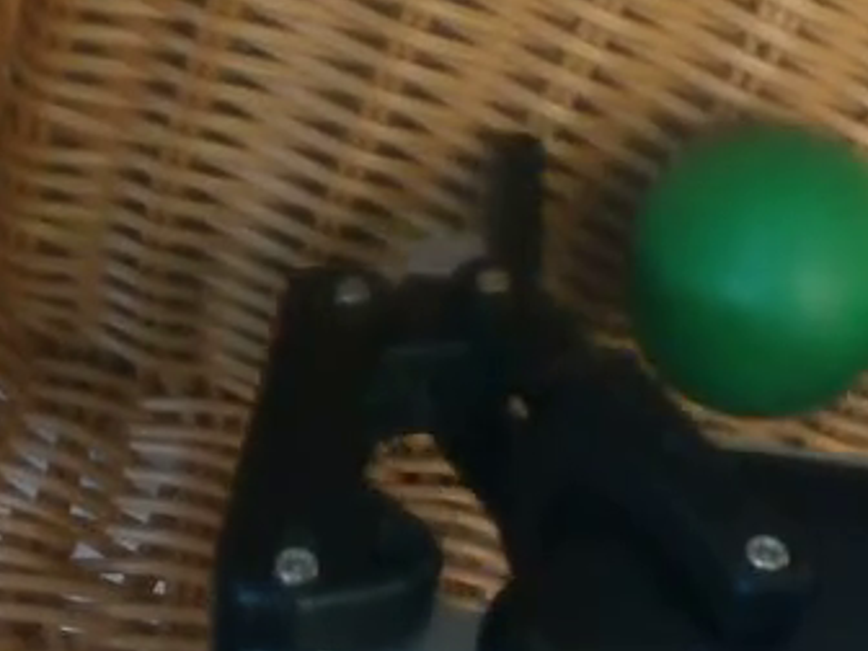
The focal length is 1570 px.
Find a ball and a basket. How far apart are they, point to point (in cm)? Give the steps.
Ball: at (776, 269), depth ≈ 22.5 cm
Basket: at (249, 24), depth ≈ 23.3 cm
Difference across the image ≈ 8.5 cm
Depth difference = 23.3 - 22.5 = 0.8 cm
Straight-line distance = √(difference across the image² + depth difference²) = √(8.5² + 0.8²) = 8.5 cm
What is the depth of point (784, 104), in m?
0.25
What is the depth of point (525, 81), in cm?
24.3
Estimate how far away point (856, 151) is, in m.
0.24
